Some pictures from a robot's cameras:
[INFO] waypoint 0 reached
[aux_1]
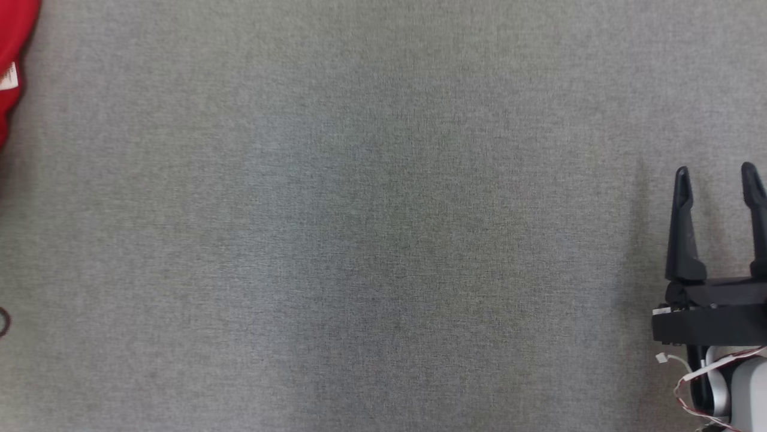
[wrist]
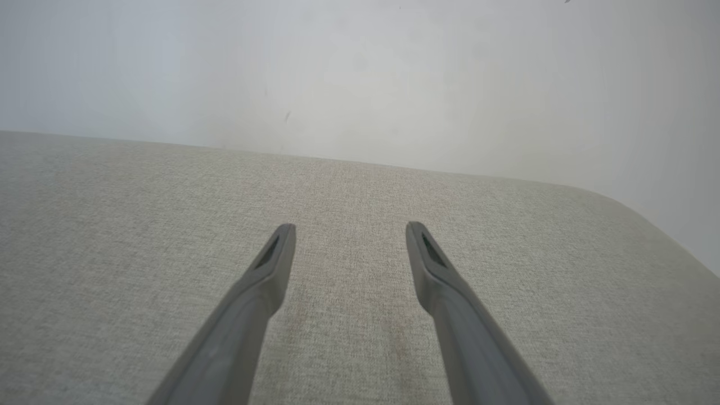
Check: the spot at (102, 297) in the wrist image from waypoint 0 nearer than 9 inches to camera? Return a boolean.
true
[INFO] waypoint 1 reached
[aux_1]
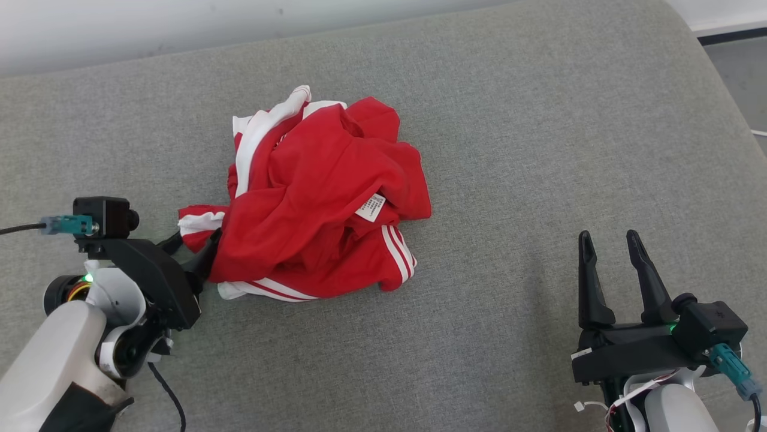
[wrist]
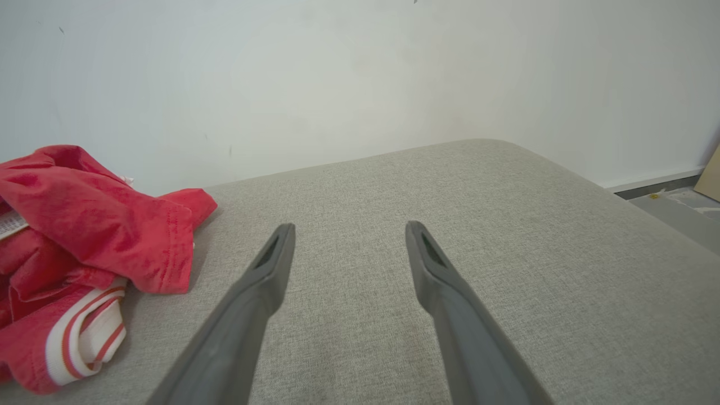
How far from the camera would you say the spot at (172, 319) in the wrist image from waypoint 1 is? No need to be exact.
8 inches
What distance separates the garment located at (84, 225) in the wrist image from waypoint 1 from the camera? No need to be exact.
7 inches
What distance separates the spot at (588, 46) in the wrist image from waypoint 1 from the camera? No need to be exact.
21 inches
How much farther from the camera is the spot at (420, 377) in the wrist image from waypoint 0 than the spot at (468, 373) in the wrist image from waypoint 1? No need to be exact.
3 inches
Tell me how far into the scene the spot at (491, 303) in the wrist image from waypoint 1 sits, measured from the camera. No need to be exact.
7 inches
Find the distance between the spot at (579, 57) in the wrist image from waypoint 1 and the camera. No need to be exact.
21 inches
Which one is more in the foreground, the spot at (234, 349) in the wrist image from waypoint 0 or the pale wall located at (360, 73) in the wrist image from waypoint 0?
the spot at (234, 349) in the wrist image from waypoint 0
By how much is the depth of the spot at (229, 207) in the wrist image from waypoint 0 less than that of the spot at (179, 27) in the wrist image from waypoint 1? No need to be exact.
8 inches
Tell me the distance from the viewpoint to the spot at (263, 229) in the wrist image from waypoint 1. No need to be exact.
11 inches
